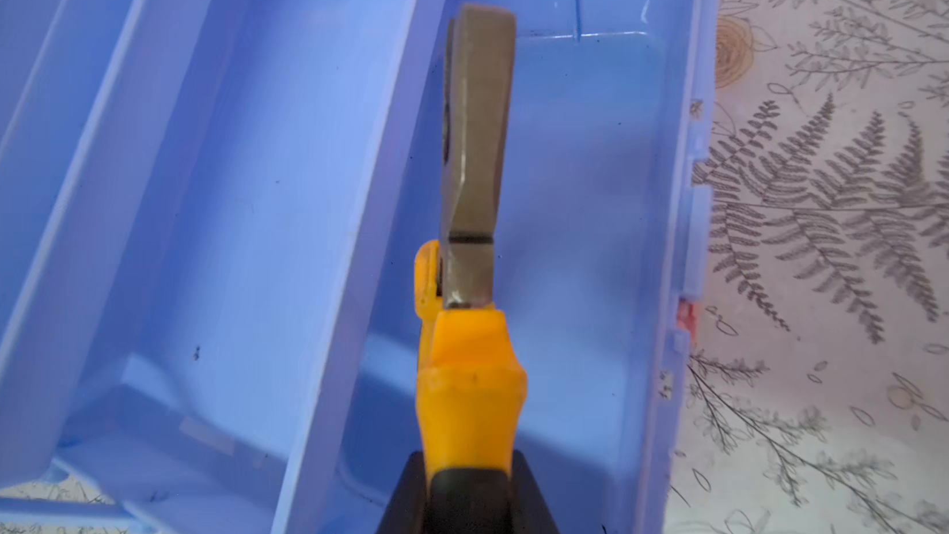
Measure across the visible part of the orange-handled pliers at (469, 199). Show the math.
True size ≈ 8.7 cm
Endpoints: (467, 6), (472, 468)
Apparent size = √((472 − 467)² + (468 − 6)²) = 462 px
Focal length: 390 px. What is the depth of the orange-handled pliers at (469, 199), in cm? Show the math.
Distance = focal length × true size / apparent size = 390 × 8.7 / 462 = 7.3 cm
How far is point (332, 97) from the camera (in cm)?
15.6
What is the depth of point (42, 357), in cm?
12.2
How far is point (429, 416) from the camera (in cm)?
7.3
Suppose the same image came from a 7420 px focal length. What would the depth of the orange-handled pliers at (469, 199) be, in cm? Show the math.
Distance = focal length × true size / apparent size = 7420 × 8.7 / 462 = 139.7 cm
